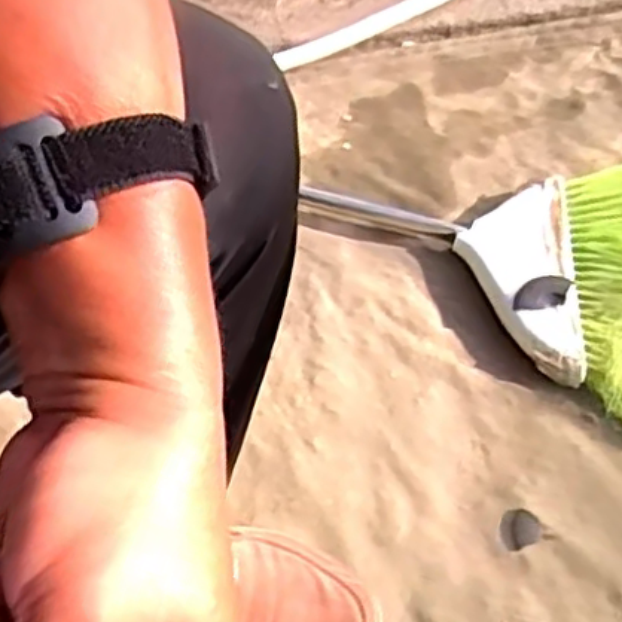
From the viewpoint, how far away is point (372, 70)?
3.397 ft

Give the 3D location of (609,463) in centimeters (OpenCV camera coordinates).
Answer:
(25.4, 13.0, 76.1)

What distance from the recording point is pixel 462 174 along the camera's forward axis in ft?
3.11

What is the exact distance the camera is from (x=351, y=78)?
103.2 centimetres

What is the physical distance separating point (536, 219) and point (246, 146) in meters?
0.55

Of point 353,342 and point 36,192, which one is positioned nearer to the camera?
point 36,192

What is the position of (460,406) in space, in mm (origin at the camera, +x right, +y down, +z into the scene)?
(134, 86, 798)

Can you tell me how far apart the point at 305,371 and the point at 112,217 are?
0.56 metres

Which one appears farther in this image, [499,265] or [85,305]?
[499,265]

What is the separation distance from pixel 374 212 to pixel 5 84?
65.6cm

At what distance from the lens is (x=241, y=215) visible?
375 millimetres

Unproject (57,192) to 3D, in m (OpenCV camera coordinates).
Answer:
(-0.073, -0.034, 0.251)

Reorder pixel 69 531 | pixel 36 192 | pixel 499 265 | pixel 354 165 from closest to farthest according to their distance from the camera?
1. pixel 69 531
2. pixel 36 192
3. pixel 499 265
4. pixel 354 165

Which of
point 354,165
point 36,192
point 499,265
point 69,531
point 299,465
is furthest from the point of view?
point 354,165

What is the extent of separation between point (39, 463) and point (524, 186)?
743 millimetres

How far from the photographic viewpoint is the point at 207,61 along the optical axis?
351 millimetres

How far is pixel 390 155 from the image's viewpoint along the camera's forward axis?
38.05 inches

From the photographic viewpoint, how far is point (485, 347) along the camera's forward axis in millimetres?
822

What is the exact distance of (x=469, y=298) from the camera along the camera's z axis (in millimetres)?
852

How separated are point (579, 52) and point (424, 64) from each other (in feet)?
0.58

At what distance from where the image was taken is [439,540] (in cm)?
72.5

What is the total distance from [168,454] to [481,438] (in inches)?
22.60

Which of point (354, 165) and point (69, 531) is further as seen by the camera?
point (354, 165)
